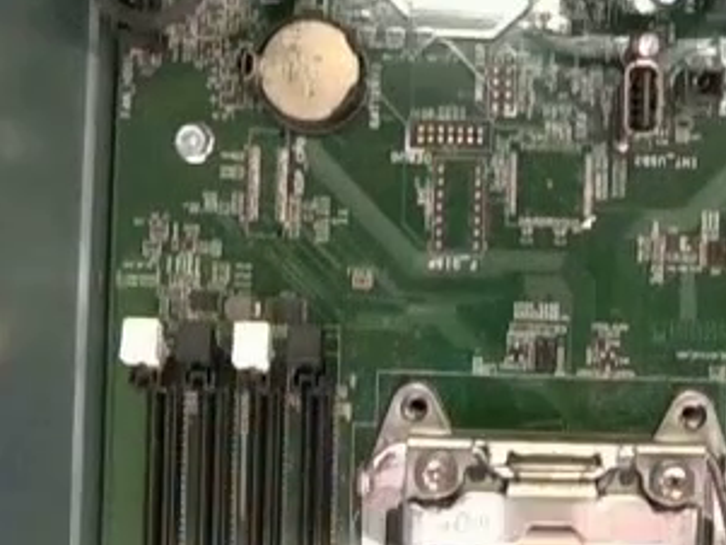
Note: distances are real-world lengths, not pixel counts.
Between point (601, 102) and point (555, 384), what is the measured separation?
0.058 meters

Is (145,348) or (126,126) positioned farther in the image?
(126,126)

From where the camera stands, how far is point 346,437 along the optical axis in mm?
194

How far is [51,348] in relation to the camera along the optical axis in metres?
0.185

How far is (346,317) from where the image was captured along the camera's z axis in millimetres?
196

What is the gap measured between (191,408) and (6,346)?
4.0 cm

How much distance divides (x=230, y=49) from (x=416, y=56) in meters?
0.038

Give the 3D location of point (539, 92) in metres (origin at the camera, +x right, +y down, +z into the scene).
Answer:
(0.036, -0.036, 0.192)

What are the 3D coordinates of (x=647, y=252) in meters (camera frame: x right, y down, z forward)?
(0.057, -0.004, 0.188)

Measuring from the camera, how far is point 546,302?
19.0 centimetres

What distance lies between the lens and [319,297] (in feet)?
0.645

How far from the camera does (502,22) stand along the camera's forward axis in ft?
0.636

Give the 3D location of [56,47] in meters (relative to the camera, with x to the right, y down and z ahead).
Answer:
(-0.055, -0.041, 0.185)

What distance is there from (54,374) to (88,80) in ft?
0.189

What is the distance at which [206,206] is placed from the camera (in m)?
0.200

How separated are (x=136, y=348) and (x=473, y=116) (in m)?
0.079

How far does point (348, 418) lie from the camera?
19.5 cm

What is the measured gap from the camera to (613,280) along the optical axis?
0.619 ft

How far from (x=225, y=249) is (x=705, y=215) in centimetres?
9.7
